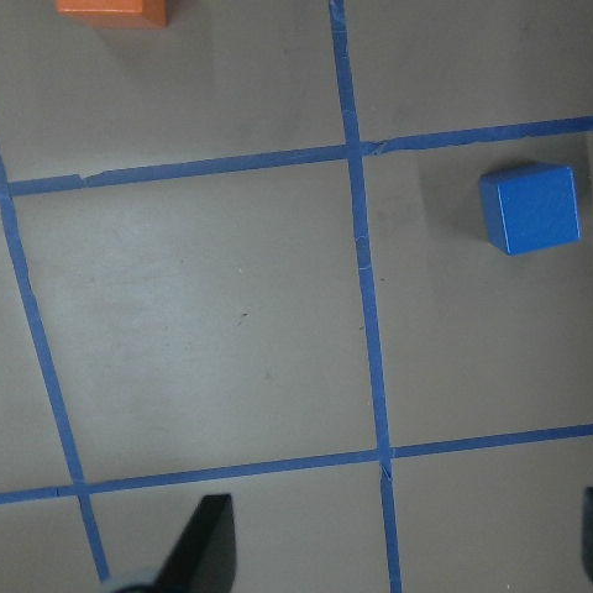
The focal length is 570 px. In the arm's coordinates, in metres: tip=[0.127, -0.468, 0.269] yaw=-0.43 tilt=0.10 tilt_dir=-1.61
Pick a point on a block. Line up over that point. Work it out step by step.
Block: at (530, 213)
Going straight down, the gripper lands at: (364, 300)
Gap right in the image ≈ 0.106 m
Gap up in the image ≈ 0.065 m
Image right, in the arm's axes = (cos(yaw), sin(yaw)) = (cos(-0.43), sin(-0.43)) = (0.909, -0.417)
Image up, in the arm's axes = (-sin(yaw), cos(yaw)) = (0.417, 0.909)
Move = gap right × image right + gap up × image up = 0.106 × (0.909, -0.417) + 0.065 × (0.417, 0.909) = (0.123, 0.015) m
Target = tip + move = (0.127, -0.468) + (0.123, 0.015) = (0.250, -0.453) m
Distance to move = √(0.123² + 0.015²) = 0.124 m
Already lined up (within 0.02 m)? 0.124 ≥ 0.02, so no
